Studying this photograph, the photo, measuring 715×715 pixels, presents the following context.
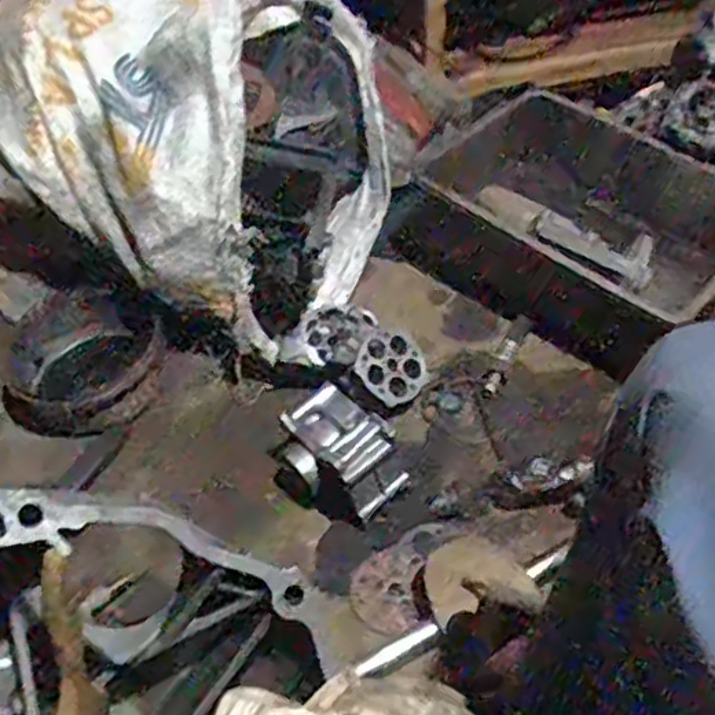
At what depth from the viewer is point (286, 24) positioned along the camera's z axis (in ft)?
3.16

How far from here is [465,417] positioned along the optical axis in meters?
0.94

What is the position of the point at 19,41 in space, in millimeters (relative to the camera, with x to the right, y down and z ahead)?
(-383, -358, 906)

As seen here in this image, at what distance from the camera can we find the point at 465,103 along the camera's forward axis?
43.76 inches

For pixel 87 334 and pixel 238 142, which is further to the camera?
pixel 87 334

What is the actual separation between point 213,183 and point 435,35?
42.2 cm

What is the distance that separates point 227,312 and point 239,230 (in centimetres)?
10.2

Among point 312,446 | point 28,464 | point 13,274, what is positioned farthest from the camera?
point 13,274

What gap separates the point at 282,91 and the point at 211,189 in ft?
0.66

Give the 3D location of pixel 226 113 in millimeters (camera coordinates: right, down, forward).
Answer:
(-139, -257, 850)

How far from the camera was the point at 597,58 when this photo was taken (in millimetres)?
1020

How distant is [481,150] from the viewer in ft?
3.68

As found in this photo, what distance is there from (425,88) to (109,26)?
43.6cm

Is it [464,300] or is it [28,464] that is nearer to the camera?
[28,464]

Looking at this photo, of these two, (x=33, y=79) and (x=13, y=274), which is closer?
(x=33, y=79)

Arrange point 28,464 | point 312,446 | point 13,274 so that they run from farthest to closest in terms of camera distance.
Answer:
point 13,274, point 28,464, point 312,446

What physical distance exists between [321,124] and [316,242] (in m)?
0.15

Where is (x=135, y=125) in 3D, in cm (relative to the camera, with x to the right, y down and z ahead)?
(-24.4, -25.5, 88.3)

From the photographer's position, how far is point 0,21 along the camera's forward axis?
36.15 inches

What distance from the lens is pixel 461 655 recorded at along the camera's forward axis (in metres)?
0.77

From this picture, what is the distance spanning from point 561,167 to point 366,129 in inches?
10.24

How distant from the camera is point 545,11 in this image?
0.96 m

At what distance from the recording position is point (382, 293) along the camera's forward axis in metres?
1.02
